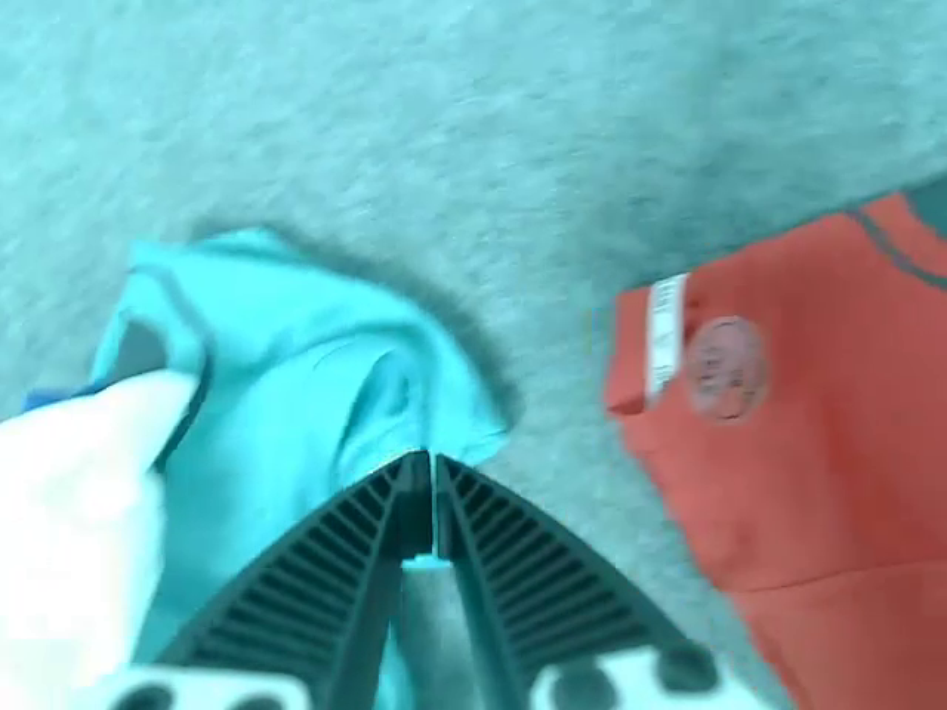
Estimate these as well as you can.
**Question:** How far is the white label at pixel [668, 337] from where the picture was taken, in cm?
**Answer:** around 23.9 cm

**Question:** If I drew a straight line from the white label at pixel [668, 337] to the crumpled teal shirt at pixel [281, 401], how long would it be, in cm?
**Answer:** around 14.0 cm

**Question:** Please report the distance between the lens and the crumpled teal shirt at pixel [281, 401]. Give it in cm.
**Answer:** around 23.9 cm

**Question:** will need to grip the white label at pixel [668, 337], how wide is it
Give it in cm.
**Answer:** around 1.3 cm

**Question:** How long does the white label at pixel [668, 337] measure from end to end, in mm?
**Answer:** around 43 mm

